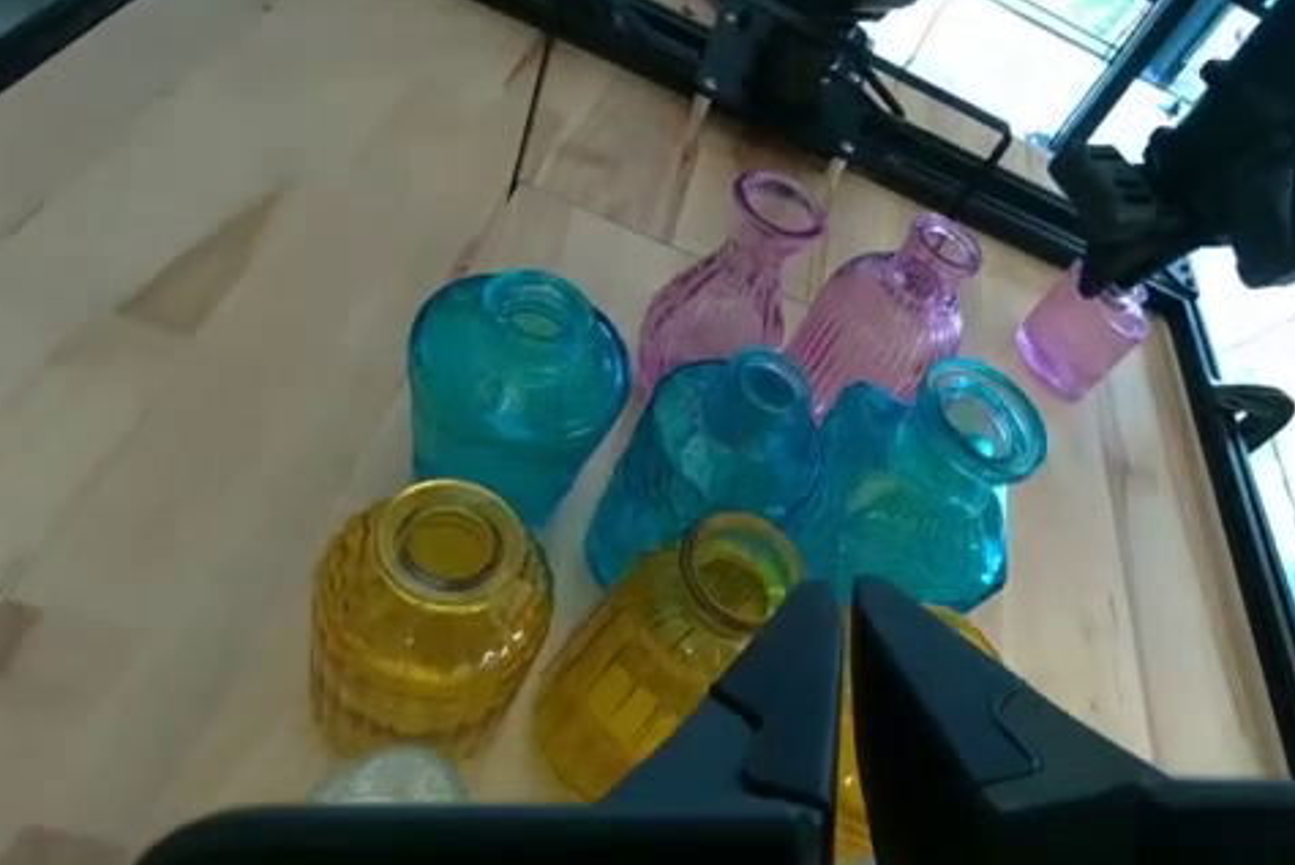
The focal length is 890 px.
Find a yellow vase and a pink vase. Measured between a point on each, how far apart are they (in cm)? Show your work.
Yellow vase: at (666, 631), depth ≈ 23.0 cm
Pink vase: at (715, 315), depth ≈ 35.8 cm
Difference across the image ≈ 10.4 cm
Depth difference = 35.8 - 23.0 = 12.8 cm
Distance = √(difference across the image² + depth difference²) = √(10.4² + 12.8²) = 16.5 cm
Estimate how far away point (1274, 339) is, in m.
2.859
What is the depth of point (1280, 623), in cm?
53.9
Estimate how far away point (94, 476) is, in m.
0.326
